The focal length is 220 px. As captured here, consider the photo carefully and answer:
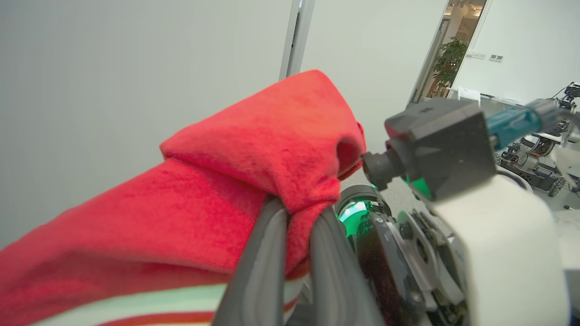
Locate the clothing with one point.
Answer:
(253, 150)

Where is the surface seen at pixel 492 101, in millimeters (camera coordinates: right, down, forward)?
(2850, -759, 3054)

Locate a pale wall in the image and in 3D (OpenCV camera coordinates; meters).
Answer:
(113, 68), at (-0.370, -0.182, 0.447)

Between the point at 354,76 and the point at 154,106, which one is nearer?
the point at 154,106

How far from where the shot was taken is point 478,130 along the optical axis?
0.073 m

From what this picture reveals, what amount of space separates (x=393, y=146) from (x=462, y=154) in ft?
0.082

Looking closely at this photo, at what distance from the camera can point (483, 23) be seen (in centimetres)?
297.9

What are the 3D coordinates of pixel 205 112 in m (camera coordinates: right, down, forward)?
(-0.239, -0.119, 0.620)

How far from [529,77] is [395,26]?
3071 millimetres

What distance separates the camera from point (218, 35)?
55.2 centimetres

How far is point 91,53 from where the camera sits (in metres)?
0.414

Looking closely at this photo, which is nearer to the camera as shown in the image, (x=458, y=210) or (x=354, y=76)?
(x=458, y=210)

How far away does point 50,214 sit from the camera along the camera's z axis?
479 mm

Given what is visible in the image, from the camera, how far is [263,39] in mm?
635

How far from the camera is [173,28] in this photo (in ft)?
1.589

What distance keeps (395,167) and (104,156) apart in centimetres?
63.5

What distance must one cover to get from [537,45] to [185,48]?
13.339ft

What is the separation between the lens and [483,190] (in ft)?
0.251

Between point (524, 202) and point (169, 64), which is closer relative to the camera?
point (524, 202)
